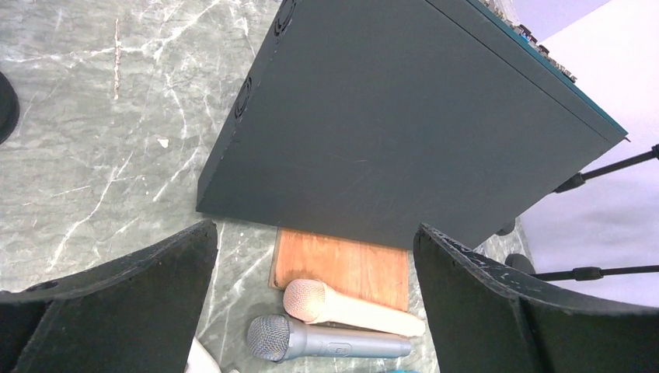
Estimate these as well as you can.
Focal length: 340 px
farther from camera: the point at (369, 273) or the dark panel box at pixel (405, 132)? The point at (369, 273).
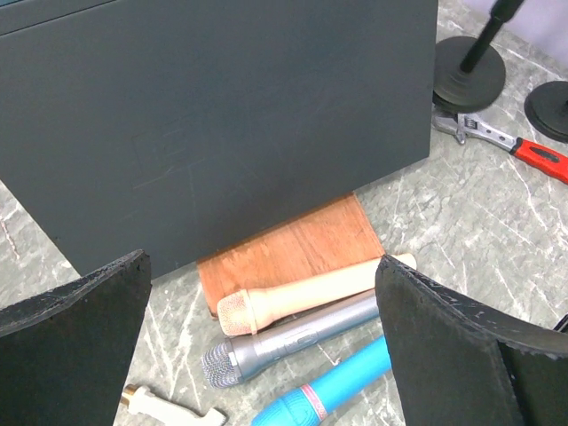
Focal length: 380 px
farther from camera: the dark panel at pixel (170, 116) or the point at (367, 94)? The point at (367, 94).
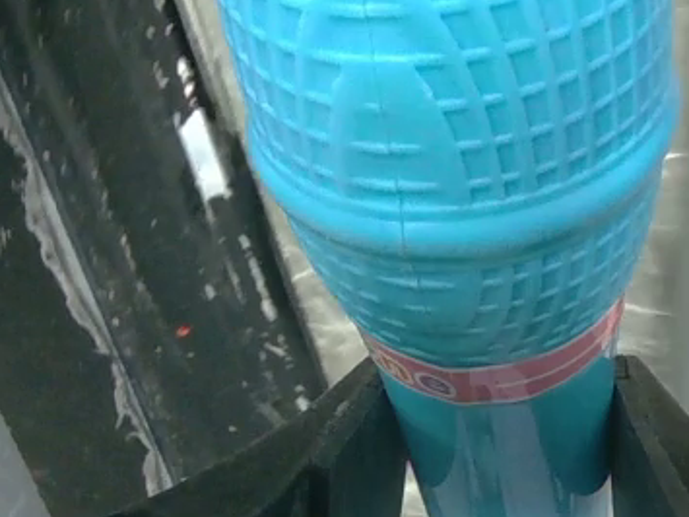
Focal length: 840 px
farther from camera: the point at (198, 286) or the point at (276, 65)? The point at (198, 286).
